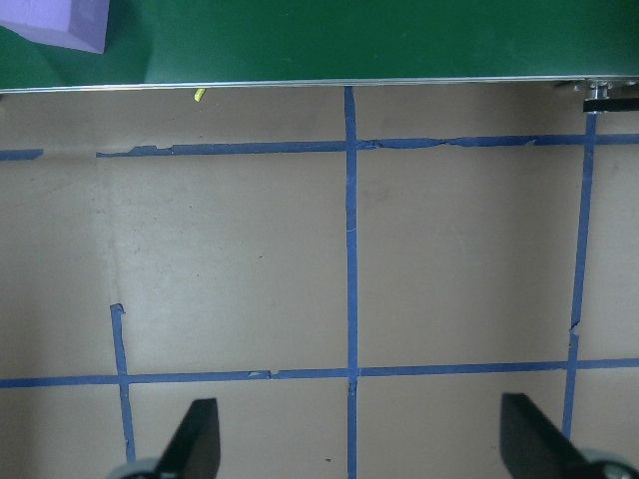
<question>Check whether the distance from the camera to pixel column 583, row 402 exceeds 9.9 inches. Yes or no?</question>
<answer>Yes</answer>
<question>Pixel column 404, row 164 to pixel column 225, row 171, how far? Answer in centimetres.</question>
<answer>18.0 centimetres</answer>
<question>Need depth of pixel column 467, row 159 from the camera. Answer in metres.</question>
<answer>0.465 metres</answer>
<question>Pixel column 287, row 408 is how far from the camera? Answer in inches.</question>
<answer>20.0 inches</answer>
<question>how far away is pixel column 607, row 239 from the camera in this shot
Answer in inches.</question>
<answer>19.0 inches</answer>
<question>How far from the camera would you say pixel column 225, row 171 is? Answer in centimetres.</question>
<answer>46.2 centimetres</answer>
